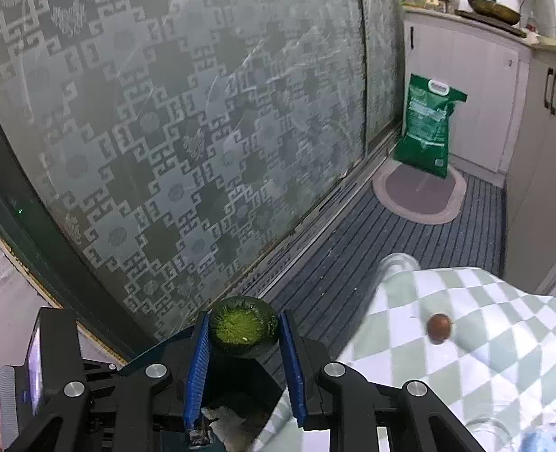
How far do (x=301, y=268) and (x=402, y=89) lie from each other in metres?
1.122

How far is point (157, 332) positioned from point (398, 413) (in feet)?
1.629

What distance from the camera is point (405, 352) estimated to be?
0.546ft

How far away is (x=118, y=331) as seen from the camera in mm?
364

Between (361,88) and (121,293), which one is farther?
(361,88)

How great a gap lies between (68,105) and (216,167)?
0.257m

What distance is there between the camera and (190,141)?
14.83 inches

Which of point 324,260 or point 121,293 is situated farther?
point 324,260

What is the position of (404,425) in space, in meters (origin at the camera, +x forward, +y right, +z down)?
(0.056, 0.037, 0.053)

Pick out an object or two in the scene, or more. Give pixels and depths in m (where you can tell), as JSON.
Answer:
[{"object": "green-and-white checked cloth", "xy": [517, 347]}, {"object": "small brown nut", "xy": [439, 327], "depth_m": 0.170}, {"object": "crumpled blue-and-white wrapper", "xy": [548, 450]}]

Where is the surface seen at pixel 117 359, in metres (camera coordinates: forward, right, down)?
(0.352, -0.252, 0.212)

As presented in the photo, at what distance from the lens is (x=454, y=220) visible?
886mm

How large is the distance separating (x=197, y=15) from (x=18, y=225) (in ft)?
1.149

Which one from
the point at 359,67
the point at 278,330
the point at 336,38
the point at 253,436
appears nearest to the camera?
the point at 278,330

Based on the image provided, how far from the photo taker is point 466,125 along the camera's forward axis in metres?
0.980

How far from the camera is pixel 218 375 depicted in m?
0.479

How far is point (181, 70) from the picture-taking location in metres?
0.316

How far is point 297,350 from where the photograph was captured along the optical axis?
0.289 ft
